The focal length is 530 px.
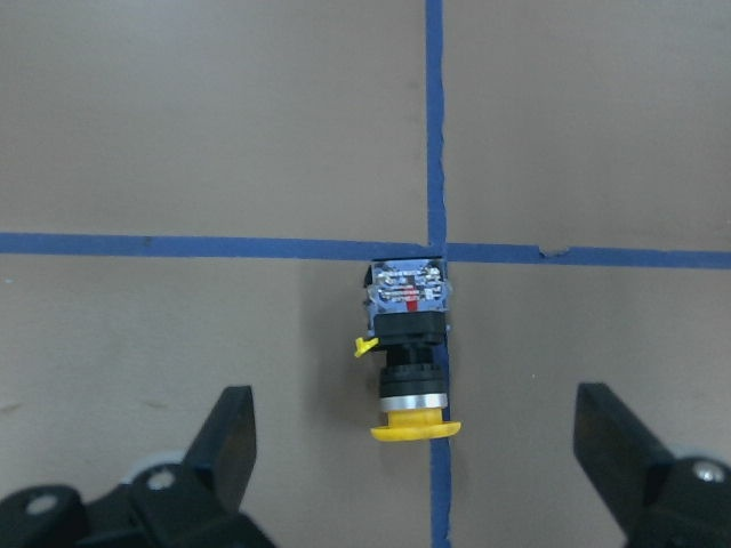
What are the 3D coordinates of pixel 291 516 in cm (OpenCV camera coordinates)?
(-3.7, 10.8, 23.6)

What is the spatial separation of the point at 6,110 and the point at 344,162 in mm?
164

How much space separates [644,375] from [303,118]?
0.711 ft

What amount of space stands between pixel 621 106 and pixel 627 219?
0.07 m

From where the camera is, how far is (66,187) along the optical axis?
251 millimetres

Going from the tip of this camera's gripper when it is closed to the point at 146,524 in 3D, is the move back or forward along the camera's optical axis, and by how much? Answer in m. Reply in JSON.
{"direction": "back", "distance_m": 0.070}

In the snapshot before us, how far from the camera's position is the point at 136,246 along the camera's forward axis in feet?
0.82

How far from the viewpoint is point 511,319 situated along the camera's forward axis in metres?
0.27

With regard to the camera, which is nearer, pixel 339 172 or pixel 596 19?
pixel 339 172

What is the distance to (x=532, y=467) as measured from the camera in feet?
0.83

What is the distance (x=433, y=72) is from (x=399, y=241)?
0.10 metres

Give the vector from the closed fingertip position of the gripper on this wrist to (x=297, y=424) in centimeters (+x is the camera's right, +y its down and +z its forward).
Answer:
(-4.7, 3.1, 8.5)

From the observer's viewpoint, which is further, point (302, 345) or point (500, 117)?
point (500, 117)

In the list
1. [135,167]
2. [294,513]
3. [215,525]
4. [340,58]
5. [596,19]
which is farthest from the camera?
[596,19]

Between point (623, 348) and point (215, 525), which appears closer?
point (215, 525)

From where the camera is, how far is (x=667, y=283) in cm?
28.1

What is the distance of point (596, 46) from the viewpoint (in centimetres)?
30.4

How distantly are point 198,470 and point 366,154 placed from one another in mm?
196

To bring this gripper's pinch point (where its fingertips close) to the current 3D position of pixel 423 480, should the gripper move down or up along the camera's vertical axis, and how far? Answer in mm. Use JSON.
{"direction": "down", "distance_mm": 57}

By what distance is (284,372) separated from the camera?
0.25 m

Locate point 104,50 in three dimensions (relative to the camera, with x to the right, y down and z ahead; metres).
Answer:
(-0.135, -0.111, 0.267)

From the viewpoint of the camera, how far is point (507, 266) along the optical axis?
0.27m

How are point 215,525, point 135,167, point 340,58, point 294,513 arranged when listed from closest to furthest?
point 215,525
point 294,513
point 135,167
point 340,58

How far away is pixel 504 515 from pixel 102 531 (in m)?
0.20

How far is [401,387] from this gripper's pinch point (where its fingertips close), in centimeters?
6.5

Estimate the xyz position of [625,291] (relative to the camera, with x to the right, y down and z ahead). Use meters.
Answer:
(0.130, 0.010, 0.277)

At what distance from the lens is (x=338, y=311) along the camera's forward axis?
25.6cm
